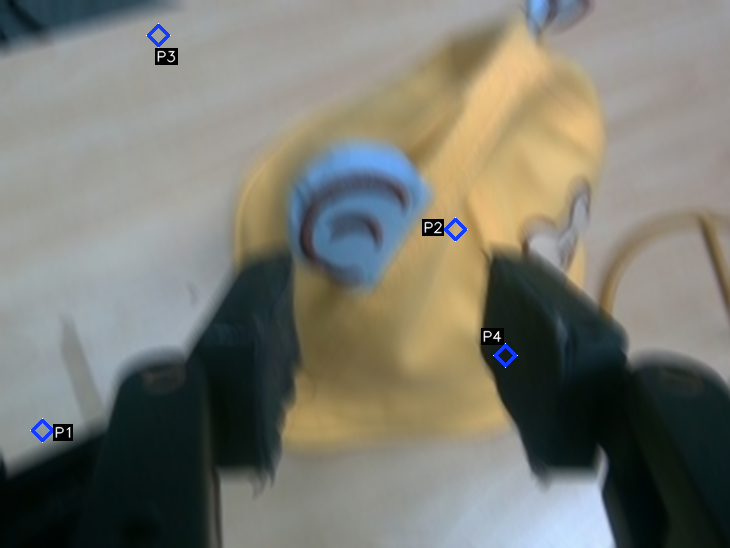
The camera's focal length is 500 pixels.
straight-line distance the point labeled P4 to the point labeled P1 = 22.4 centimeters
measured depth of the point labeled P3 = 31.7 centimeters
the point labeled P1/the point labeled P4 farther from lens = the point labeled P1
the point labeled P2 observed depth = 17.5 centimeters
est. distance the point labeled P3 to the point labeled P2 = 26.1 centimeters
